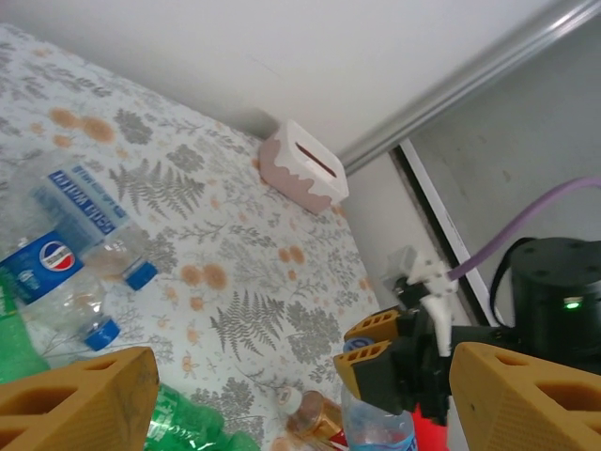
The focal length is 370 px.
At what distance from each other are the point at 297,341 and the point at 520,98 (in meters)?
0.740

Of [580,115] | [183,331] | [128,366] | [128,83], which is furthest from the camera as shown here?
[580,115]

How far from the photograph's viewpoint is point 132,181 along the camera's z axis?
1.615 feet

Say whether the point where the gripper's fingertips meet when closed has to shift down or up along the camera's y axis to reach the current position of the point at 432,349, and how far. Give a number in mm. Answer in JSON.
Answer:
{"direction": "down", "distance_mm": 63}

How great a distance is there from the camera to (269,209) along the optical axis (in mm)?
707

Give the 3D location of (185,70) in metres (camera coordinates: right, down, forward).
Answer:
(-0.200, -0.278, 0.661)

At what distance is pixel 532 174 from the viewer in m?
0.800

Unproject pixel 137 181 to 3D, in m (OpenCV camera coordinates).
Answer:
(-0.215, -0.059, 0.498)

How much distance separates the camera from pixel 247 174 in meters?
0.708

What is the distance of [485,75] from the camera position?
0.848 meters

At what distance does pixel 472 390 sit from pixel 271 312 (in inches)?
20.00

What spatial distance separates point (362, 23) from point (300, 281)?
0.493 metres

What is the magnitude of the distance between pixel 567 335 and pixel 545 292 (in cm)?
3.4

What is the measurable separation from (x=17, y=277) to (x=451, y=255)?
84.8cm

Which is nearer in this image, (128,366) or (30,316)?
(128,366)

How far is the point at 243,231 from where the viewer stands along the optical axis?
619mm

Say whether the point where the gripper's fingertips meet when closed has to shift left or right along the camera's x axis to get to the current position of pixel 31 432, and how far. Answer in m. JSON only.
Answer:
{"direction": "left", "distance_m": 0.043}

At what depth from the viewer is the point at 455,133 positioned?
915 mm

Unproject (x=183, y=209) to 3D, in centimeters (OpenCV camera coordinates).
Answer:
(-16.4, -2.3, 53.8)

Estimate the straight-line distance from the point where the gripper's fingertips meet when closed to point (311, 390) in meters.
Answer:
0.511

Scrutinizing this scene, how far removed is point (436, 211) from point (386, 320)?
0.639 m

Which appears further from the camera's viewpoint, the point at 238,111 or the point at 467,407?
the point at 238,111

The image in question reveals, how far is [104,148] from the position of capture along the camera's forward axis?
0.483 metres

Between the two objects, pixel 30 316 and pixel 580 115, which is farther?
pixel 580 115

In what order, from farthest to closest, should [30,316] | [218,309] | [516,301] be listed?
1. [218,309]
2. [30,316]
3. [516,301]

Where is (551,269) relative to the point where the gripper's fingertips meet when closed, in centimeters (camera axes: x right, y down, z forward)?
(16.1, -0.7, 14.0)

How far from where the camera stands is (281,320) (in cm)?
58.3
